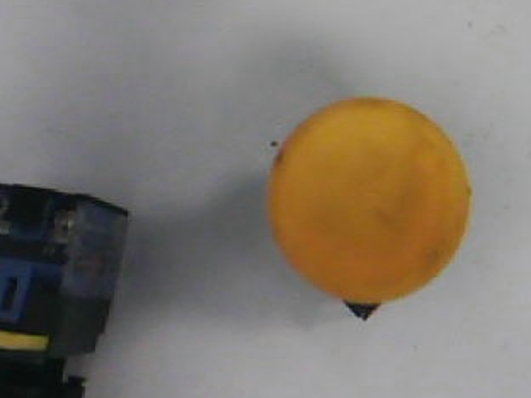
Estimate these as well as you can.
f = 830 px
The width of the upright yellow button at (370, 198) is 3.8 cm.
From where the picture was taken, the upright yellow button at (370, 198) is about 15.3 cm away.
